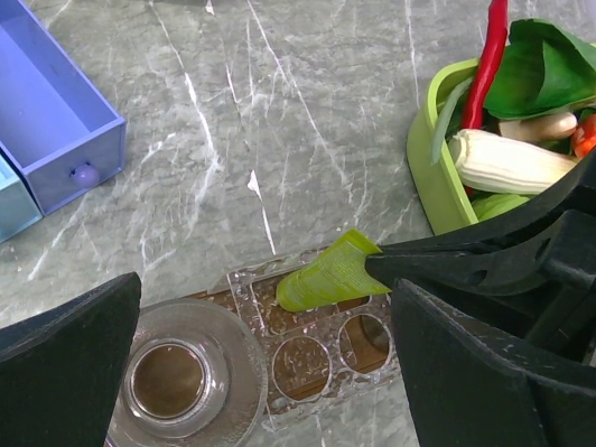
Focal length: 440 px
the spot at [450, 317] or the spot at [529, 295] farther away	The spot at [529, 295]
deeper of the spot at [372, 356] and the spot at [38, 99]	The spot at [38, 99]
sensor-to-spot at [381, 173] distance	45.8 centimetres
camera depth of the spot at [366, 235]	42.9 centimetres
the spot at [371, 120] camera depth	47.5 centimetres
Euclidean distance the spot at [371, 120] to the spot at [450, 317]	39.4 centimetres
